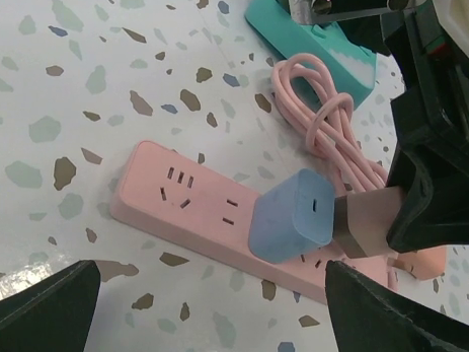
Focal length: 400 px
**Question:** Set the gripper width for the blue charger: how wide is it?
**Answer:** 48 millimetres.

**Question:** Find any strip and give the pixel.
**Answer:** [185, 195]

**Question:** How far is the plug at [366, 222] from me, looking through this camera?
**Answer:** 223 millimetres.

